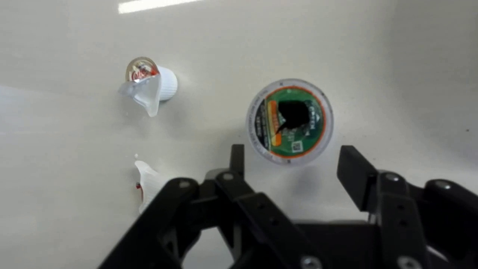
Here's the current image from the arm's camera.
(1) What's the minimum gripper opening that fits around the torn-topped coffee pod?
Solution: 1.9 inches
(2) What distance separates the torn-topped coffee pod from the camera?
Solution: 5.9 inches
